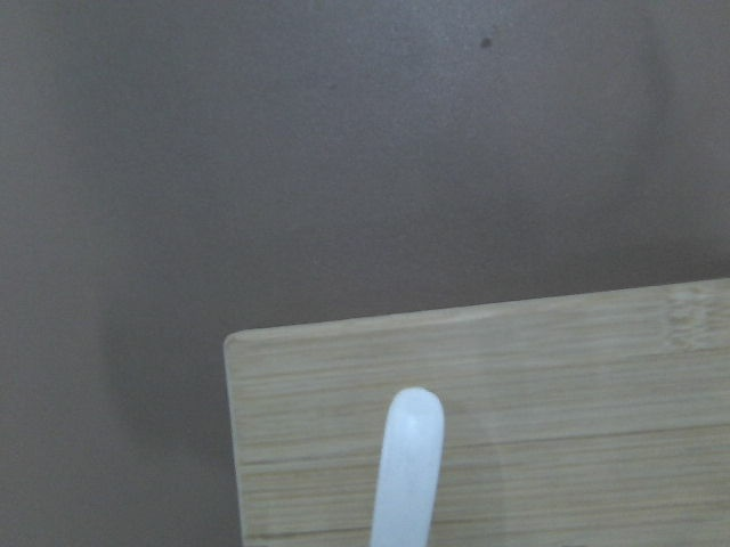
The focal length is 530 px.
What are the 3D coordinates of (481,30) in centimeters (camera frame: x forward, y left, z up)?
(18.3, -4.0, 8.4)

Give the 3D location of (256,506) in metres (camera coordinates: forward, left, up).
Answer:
(0.166, 0.035, -0.074)

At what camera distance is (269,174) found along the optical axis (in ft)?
0.615

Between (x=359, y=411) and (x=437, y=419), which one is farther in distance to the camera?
(x=359, y=411)

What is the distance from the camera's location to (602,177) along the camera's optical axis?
17.8cm

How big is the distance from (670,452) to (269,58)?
0.184 metres

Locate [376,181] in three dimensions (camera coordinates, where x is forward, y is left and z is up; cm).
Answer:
(18.4, -0.4, 3.2)

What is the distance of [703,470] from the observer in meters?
0.156

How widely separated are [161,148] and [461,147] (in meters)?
0.107

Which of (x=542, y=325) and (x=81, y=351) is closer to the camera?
(x=542, y=325)

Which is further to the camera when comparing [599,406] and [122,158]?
[122,158]

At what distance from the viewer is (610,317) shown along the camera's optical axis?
0.160 metres

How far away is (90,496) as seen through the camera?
7.47 inches

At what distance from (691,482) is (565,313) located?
0.062m

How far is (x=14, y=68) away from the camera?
7.71 inches

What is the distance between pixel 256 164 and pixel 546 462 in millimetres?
137

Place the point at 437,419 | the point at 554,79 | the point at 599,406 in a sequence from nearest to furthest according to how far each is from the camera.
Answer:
the point at 437,419
the point at 599,406
the point at 554,79

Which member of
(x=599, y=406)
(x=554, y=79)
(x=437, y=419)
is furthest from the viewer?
(x=554, y=79)

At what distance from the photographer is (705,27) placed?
0.177 metres

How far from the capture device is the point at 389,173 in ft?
0.604

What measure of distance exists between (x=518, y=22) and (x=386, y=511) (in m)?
0.162

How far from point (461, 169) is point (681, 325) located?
8.4 cm

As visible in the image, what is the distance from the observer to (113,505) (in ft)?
0.620
